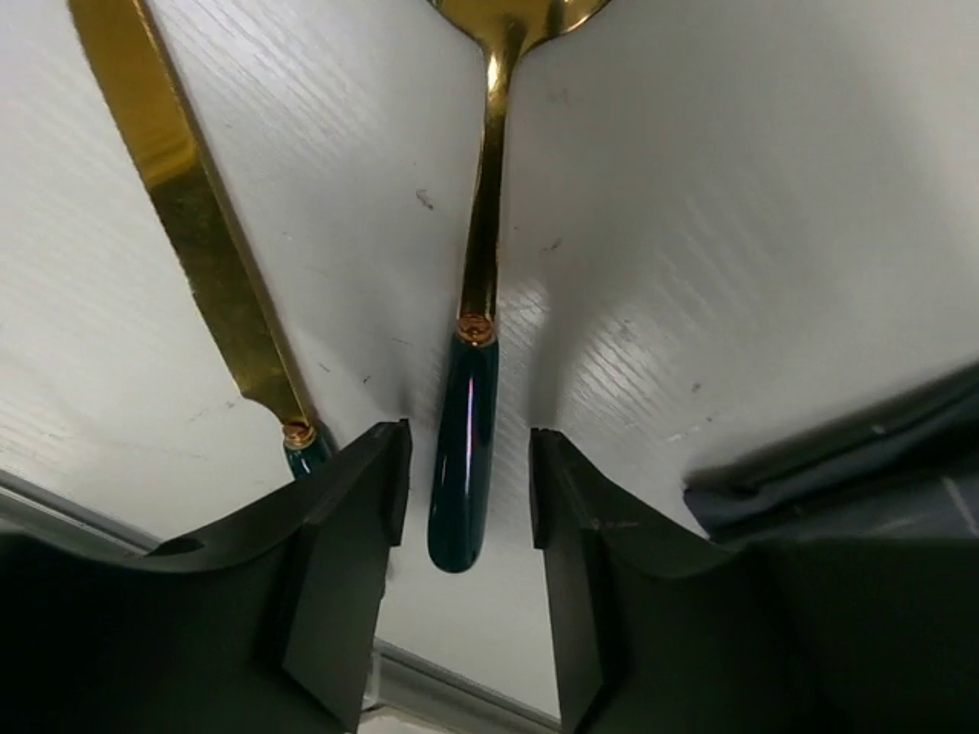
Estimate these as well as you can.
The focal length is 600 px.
**Report fingertip-to-slender gold utensil @ x=124, y=46 range. [inches] Format: JSON**
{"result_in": 4.0}

